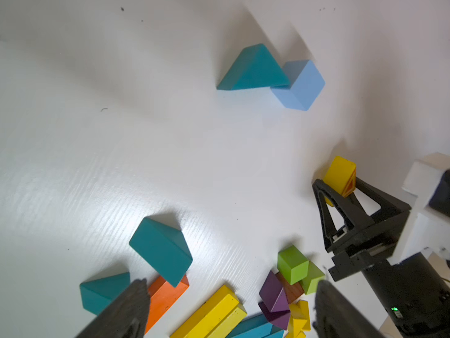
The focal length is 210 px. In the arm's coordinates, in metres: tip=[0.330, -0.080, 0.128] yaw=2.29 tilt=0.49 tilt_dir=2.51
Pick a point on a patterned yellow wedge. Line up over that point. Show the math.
Patterned yellow wedge: at (339, 175)
Spot straight below the gripper: (174, 190)
Gap right in the picture: about 0.197 m
Gap up in the picture: about -0.013 m, ignoring height (the point only appears above the landing spot because of the viewpoint)
Picture right, in the arm's axes = (cos(yaw), sin(yaw)) = (cos(2.29), sin(2.29)) = (-0.659, 0.752)
Picture up, in the arm's axes = (-sin(yaw), cos(yaw)) = (-0.752, -0.659)
Move = gap right * picture right + gap up * picture up = 0.197 * (-0.659, 0.752) + (-0.013) * (-0.752, -0.659) = (-0.120, 0.157) m
Goal = tip + move = (0.330, -0.080) + (-0.120, 0.157) = (0.210, 0.077) m
Length of the move = sqrt((-0.120)^2 + 0.157^2) = 0.198 m
Lined up already (within 0.02 m)? 0.198 >= 0.02, so no
